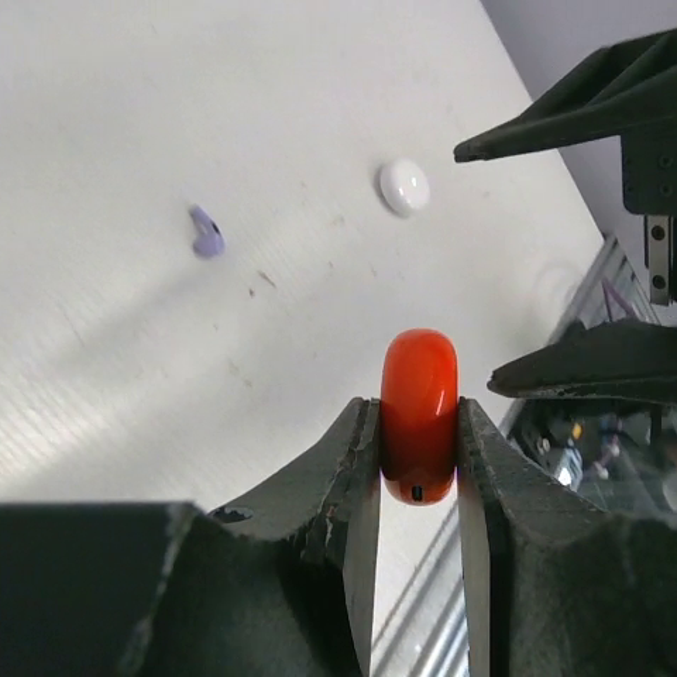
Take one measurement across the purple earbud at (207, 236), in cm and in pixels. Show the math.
Actual size ≈ 2.8 cm
Edges: (205, 212), (210, 257)
Size in the image = √((210 − 205)² + (257 − 212)²) = 45 px
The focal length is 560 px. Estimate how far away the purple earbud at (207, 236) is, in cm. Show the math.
Distance = focal length × actual size ÷ size in the image = 560 × 2.8 ÷ 45 = 34.8 cm
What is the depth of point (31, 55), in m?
0.297
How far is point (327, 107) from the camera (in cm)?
44.5
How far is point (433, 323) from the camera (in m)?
0.480
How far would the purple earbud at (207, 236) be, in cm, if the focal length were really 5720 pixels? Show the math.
Distance = focal length × actual size ÷ size in the image = 5720 × 2.8 ÷ 45 = 355.9 cm
